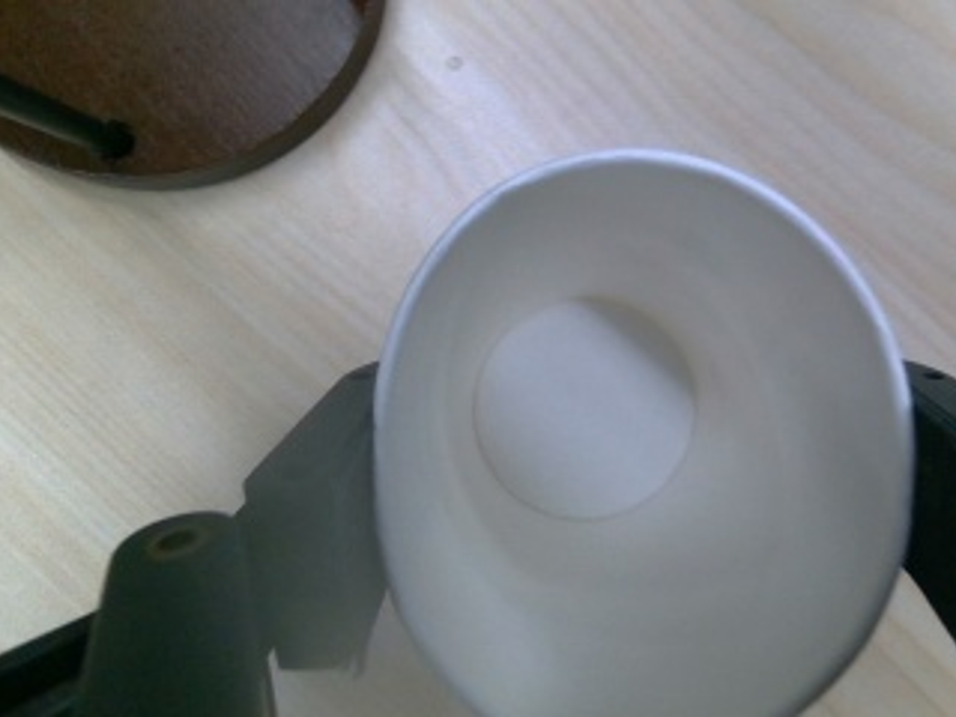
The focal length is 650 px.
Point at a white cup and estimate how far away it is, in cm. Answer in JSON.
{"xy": [646, 434], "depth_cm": 14.6}
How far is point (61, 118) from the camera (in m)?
0.12
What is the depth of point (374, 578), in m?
0.07
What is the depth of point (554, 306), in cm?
14.4
